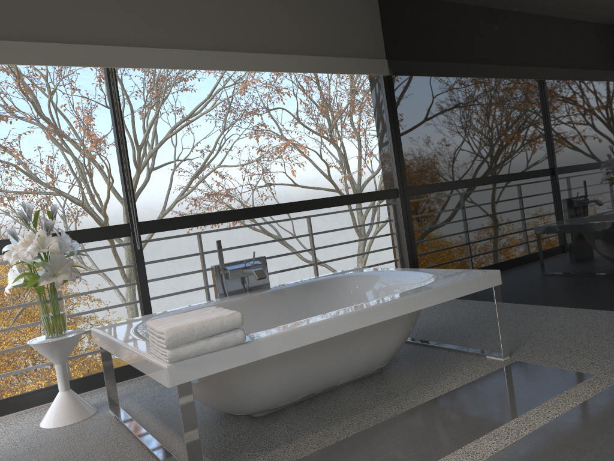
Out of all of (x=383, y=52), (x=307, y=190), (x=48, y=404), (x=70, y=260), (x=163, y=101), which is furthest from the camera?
(x=163, y=101)

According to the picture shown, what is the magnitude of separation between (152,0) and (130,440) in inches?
120

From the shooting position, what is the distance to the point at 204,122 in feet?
19.4

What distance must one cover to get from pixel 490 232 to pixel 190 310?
8.48 ft

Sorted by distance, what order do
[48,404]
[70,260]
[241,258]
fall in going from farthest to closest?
[241,258] → [48,404] → [70,260]

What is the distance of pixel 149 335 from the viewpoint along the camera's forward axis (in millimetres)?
2158

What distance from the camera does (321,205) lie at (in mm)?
4694

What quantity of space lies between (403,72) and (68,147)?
11.0 meters

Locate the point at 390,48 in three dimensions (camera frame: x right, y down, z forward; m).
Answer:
(0.80, -1.69, 5.11)

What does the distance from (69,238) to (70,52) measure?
1.35 m

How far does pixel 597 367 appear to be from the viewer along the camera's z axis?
268 cm

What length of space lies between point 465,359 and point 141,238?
342 cm

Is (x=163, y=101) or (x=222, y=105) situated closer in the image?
(x=163, y=101)

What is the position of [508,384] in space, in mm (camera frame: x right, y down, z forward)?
(994, 786, 2626)

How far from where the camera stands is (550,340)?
3.24m

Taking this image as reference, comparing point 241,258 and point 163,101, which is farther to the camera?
point 163,101

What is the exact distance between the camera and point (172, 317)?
2.19m

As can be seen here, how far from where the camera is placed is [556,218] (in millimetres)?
3941

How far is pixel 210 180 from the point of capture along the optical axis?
5776 millimetres

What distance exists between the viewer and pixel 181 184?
218 inches

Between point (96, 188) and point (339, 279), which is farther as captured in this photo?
point (96, 188)

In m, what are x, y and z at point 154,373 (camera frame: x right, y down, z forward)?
(-0.59, 0.58, 2.06)

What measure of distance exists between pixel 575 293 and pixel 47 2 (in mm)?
4206
